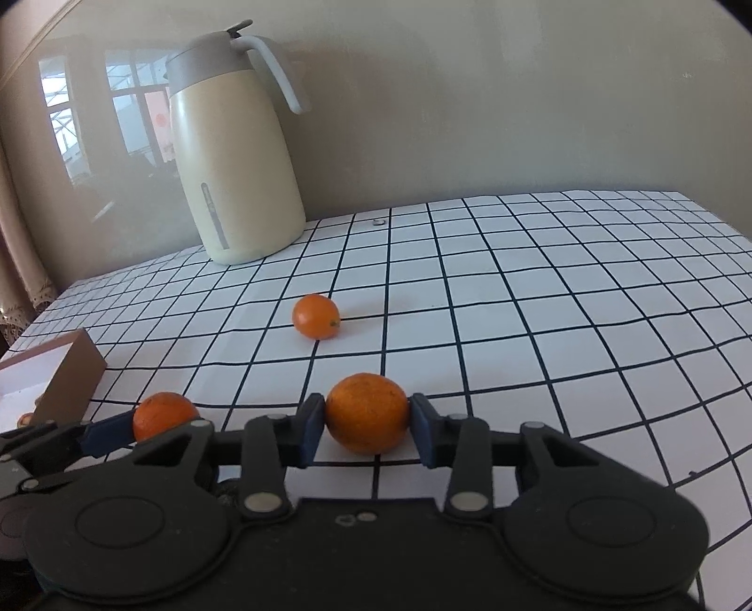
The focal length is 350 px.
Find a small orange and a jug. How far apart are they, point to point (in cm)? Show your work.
Small orange: at (366, 410), depth ≈ 12.8 cm
Jug: at (231, 149), depth ≈ 31.0 cm
Offset in the image plane ≈ 25.1 cm
Depth offset = 31.0 − 12.8 = 18.2 cm
Distance = √(offset in the image plane² + depth offset²) = √(25.1² + 18.2²) = 31.0 cm
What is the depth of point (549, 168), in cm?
39.5
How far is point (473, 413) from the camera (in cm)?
16.8
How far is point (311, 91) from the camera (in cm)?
36.7
